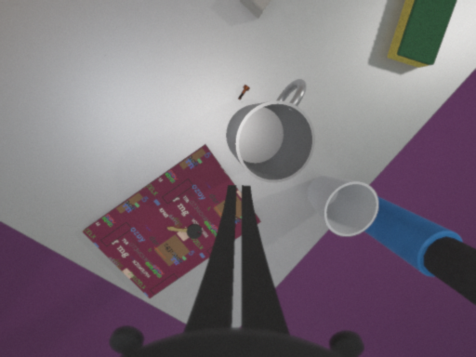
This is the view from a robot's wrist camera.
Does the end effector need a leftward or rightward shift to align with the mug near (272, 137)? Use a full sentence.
With respect to the fingers, the mug near (272, 137) is located on the right.
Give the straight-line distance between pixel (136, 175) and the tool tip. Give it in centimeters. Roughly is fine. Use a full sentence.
The distance from the fingertips to pixel (136, 175) is 26 cm.
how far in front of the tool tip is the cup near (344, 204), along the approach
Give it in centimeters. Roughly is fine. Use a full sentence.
To be level with the cup near (344, 204), the gripper must still advance 21 cm.
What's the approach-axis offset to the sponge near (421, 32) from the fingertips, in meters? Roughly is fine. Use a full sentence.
The sponge near (421, 32) lies ahead of the gripper tips, along the gripper axis, by 0.26 m.
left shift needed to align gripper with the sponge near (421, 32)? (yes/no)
No
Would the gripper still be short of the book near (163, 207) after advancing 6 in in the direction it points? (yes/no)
Yes
